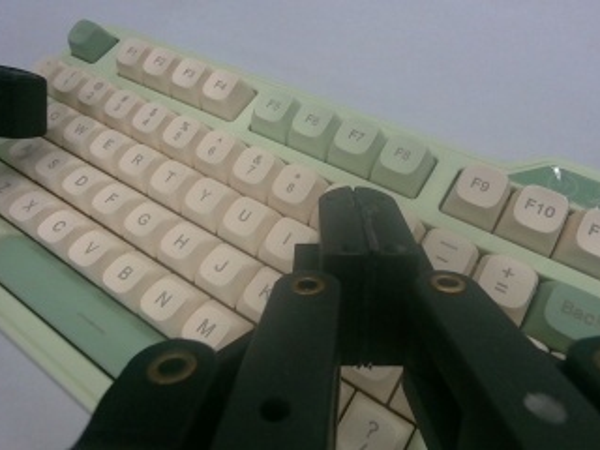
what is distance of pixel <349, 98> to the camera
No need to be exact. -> Roughly 21 centimeters.
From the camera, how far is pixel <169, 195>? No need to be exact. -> Around 16 centimeters.
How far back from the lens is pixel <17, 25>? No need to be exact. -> The camera is 30 centimeters from pixel <17, 25>.
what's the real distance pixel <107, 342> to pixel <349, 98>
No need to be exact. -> Somewhere around 16 centimeters.
